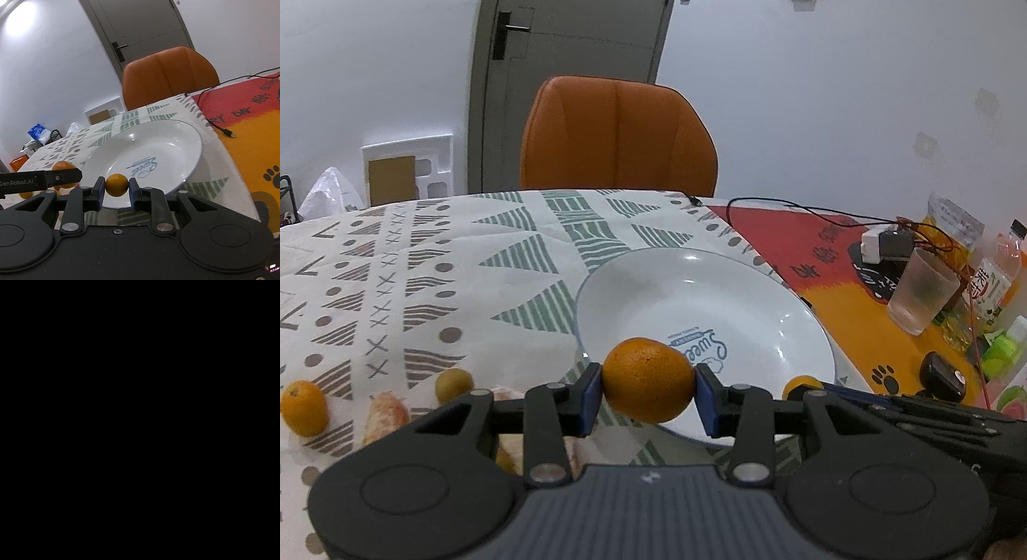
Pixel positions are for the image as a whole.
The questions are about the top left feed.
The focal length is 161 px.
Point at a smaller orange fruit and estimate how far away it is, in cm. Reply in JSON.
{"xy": [117, 185], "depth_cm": 12.7}
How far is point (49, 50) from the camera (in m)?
1.50
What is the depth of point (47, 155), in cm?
54.5
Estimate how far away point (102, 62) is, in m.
1.56
